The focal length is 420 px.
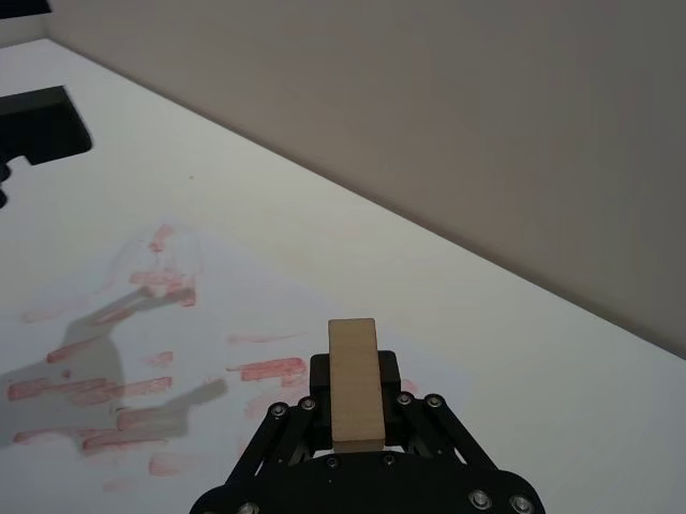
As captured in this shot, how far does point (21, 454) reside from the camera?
23.8 centimetres

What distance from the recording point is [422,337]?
0.307 meters

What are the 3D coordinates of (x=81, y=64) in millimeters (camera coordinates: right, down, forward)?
(-344, -251, 544)

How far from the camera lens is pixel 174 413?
25.6 cm

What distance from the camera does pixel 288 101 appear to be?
0.441 meters

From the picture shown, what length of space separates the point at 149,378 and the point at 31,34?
24.18 inches

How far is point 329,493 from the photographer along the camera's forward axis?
0.327 feet

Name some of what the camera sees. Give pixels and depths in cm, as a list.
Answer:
- stamp (354,382): 14.4 cm

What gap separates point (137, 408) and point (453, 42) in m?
0.339

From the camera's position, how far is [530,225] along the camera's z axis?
354 mm

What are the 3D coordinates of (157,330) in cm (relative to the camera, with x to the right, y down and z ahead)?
(-13.2, 5.1, 29.4)

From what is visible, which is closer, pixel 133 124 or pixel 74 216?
pixel 74 216

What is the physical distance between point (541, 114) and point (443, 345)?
18.5cm

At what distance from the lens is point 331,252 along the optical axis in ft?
1.169

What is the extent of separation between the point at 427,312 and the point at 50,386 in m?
0.259

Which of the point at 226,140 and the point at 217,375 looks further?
the point at 226,140

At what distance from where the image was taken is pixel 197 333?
294 millimetres

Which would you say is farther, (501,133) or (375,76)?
(375,76)
